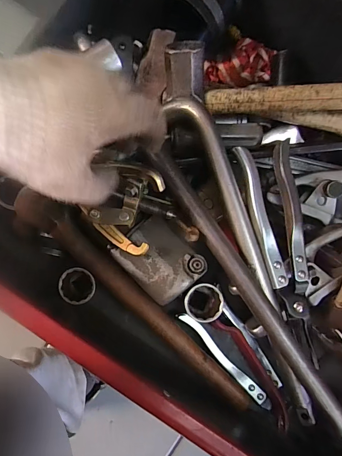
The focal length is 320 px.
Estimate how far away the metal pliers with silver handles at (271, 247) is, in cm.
34.9
